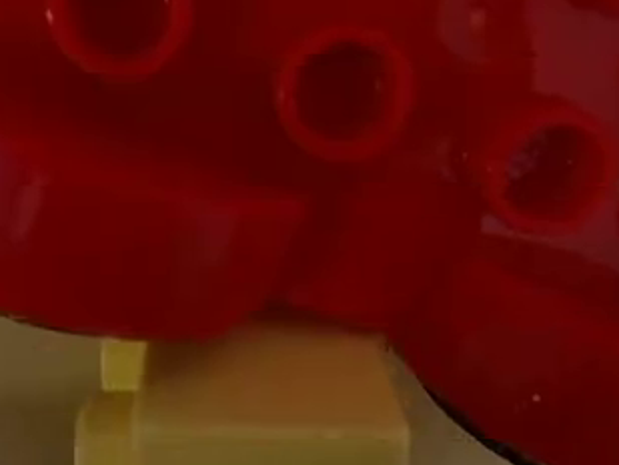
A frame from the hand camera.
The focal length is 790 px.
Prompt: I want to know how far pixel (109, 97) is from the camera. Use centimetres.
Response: 5.0 centimetres

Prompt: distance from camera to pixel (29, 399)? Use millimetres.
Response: 86 millimetres

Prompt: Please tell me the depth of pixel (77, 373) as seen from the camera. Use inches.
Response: 3.4 inches

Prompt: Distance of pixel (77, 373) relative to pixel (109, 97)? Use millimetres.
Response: 45 millimetres

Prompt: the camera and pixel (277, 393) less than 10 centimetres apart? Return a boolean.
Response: true

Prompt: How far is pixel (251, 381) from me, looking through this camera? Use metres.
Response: 0.062 metres

